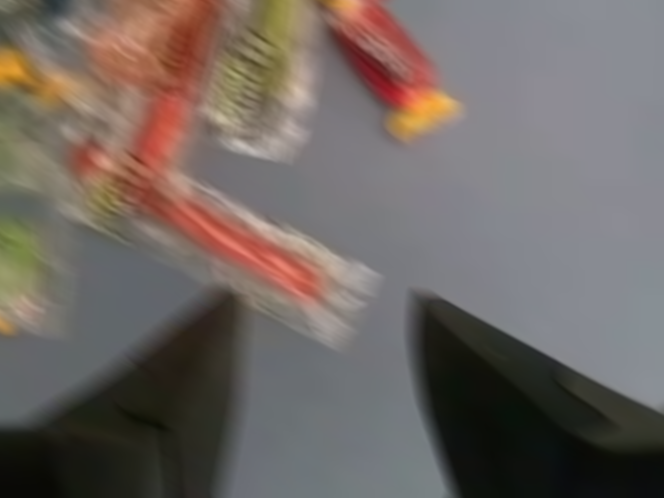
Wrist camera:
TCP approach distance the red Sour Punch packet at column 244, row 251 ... 2.2 in
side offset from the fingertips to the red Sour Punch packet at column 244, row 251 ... left 0.9 in
